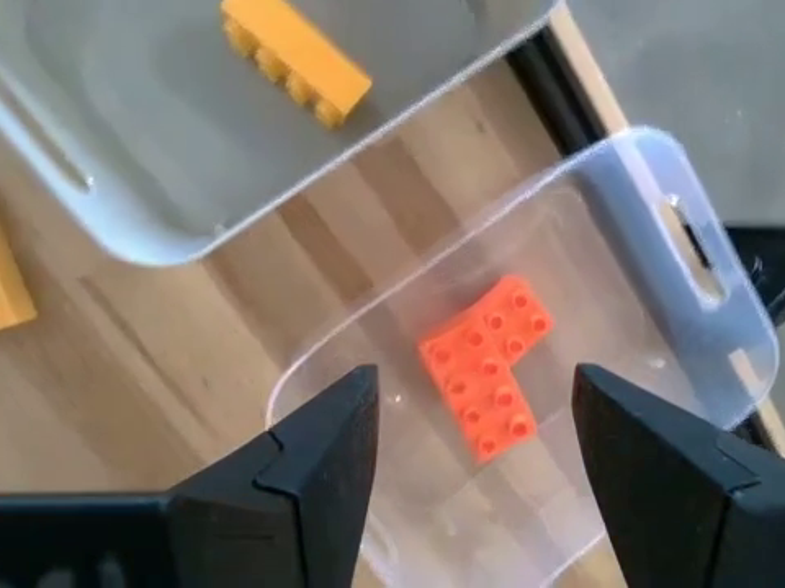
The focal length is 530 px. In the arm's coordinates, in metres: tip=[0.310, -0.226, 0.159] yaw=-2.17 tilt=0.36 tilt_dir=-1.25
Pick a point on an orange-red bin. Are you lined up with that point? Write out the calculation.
Orange-red bin: at (668, 213)
Going straight down, the gripper lands at: (379, 307)
Gap right in the picture ≈ 0.123 m
Gap up in the picture ≈ 0.047 m
Picture right, in the arm's axes = (cos(yaw), sin(yaw)) = (cos(-2.17), sin(-2.17)) = (-0.564, -0.826)
Picture up, in the arm's axes = (-sin(yaw), cos(yaw)) = (0.826, -0.564)
Move = gap right × picture right + gap up × picture up = 0.123 × (-0.564, -0.826) + 0.047 × (0.826, -0.564) = (-0.031, -0.128) m
Goal = tip + move = (0.310, -0.226) + (-0.031, -0.128) = (0.279, -0.354) m
Length of the move = √((-0.031)² + (-0.128)²) = 0.132 m
Lined up (within 0.02 m)? 0.132 ≥ 0.02, so no
